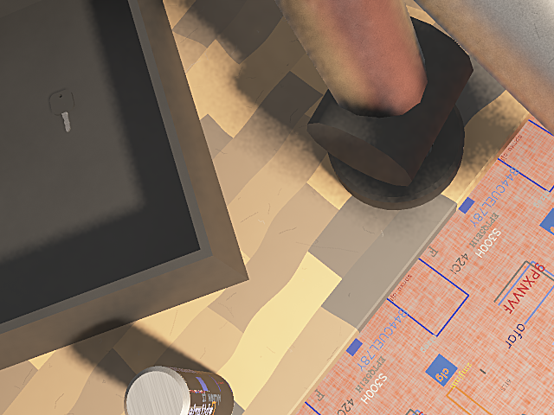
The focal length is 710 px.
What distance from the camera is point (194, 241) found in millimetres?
701

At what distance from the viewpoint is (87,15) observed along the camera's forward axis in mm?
797

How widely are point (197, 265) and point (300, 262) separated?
128 mm

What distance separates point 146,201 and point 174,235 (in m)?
0.05

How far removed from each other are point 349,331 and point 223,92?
0.28 meters

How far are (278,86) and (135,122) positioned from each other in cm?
15.5

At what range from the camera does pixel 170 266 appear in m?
0.57

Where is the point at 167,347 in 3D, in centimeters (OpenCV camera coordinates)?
(-10.5, 13.5, 68.2)

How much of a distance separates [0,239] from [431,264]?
0.85 metres

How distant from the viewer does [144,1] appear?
679 mm

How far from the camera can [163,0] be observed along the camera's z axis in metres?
0.79

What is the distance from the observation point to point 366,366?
1.33 metres

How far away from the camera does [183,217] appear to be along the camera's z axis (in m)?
0.71

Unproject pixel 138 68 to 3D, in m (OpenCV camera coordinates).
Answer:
(-0.149, -0.149, 0.766)

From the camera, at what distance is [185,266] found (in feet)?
1.89

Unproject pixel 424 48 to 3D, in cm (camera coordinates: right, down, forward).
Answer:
(11.1, -11.9, 53.6)

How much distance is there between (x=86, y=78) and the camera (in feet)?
2.55
